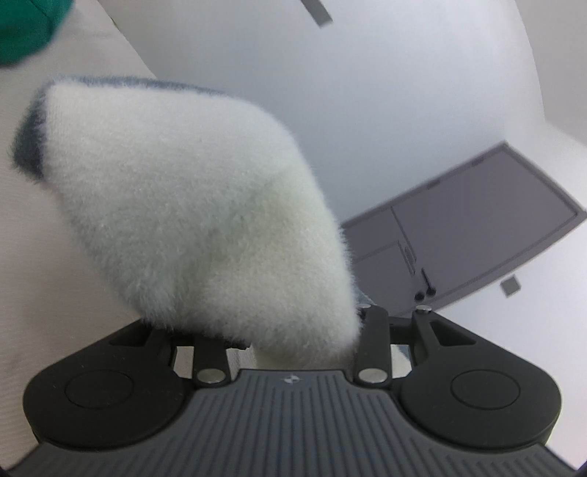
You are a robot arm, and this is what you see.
Seen from the camera, the spot at 286,70 lies at a depth of 1.30m.
Seen from the camera, the spot at 190,31 lies at a depth of 1.14m.
Seen from the camera, the spot at 270,76 lies at a depth of 1.33m.
Seen from the camera, the spot at 282,54 lies at a depth of 1.25m.
Seen from the camera, the spot at 454,339 lies at a depth of 0.08m.
